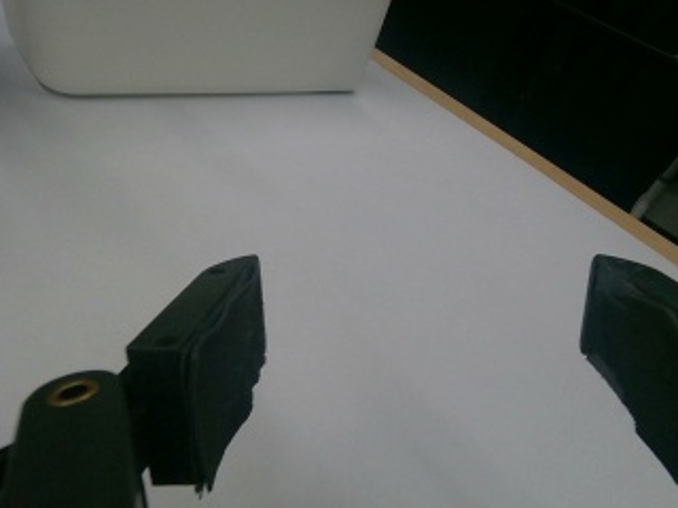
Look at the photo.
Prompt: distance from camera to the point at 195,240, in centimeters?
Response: 24.1 cm

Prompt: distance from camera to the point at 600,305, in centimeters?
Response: 8.7 cm

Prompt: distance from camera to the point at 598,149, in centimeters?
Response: 168.8 cm

